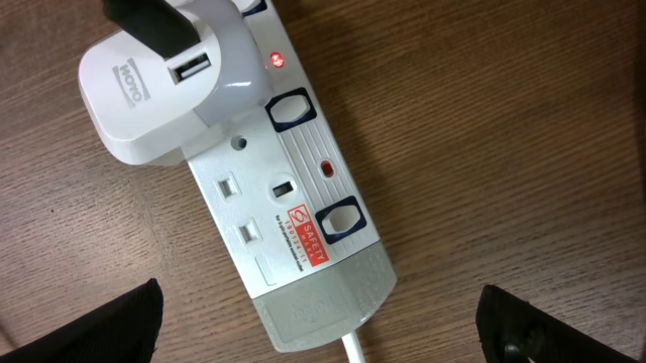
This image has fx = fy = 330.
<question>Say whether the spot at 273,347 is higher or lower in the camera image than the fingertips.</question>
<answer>lower</answer>
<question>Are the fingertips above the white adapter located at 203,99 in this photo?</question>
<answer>no</answer>
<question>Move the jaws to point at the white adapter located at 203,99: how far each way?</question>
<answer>left by 4.0 cm, up by 5.0 cm</answer>
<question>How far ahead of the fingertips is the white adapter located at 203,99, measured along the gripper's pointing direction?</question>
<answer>4.2 cm</answer>
